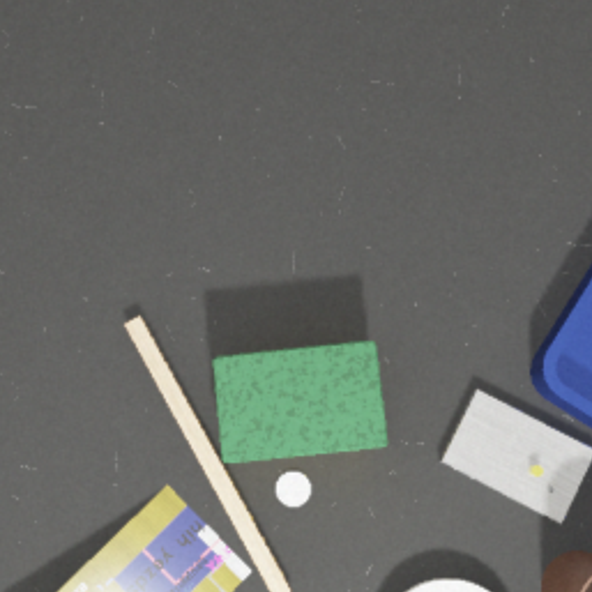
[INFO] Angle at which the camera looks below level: 80 degrees
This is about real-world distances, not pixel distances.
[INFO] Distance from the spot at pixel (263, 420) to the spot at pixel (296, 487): 56 millimetres
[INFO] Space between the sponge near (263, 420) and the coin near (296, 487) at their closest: 9 millimetres
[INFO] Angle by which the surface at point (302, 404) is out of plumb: 90 degrees
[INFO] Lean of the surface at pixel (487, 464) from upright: 89 degrees
